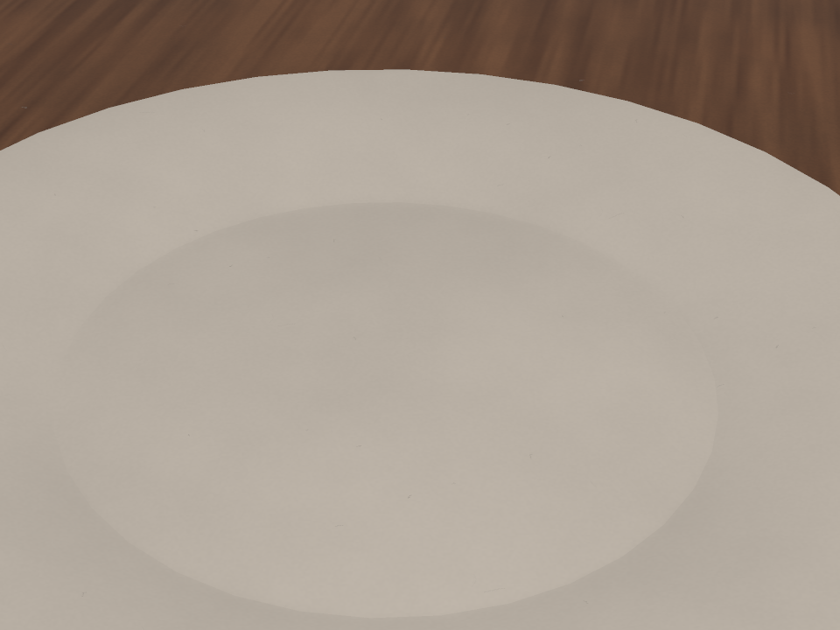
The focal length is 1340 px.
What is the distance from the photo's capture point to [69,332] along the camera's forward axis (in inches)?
11.01

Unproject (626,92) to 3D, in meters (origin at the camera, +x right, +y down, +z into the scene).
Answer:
(0.060, -0.065, 0.388)

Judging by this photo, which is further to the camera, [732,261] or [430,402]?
[732,261]

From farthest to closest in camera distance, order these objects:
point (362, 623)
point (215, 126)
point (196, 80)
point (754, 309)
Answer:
point (196, 80) > point (215, 126) > point (754, 309) > point (362, 623)

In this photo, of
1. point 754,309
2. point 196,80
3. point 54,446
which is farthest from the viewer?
point 196,80

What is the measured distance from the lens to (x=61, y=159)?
0.320 m

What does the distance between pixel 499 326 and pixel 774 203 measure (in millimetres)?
75

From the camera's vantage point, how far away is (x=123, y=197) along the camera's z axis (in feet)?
1.030

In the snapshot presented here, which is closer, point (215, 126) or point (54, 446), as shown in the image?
point (54, 446)

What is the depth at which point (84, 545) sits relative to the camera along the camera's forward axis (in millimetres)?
227

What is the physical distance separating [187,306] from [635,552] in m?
0.114

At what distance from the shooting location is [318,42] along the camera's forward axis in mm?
412

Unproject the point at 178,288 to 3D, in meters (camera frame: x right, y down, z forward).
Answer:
(-0.053, -0.006, 0.295)

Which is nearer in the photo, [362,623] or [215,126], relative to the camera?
[362,623]

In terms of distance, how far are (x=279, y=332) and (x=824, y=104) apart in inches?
7.44

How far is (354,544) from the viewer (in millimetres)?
232

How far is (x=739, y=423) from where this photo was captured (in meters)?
0.258

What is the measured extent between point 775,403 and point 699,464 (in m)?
0.022

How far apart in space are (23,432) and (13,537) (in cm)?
3.2

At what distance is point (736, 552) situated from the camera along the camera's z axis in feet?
0.736

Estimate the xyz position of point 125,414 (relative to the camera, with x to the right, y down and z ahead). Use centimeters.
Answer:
(-5.7, 1.9, 25.9)

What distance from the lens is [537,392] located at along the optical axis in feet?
0.876

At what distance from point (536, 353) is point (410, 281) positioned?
3.7 centimetres
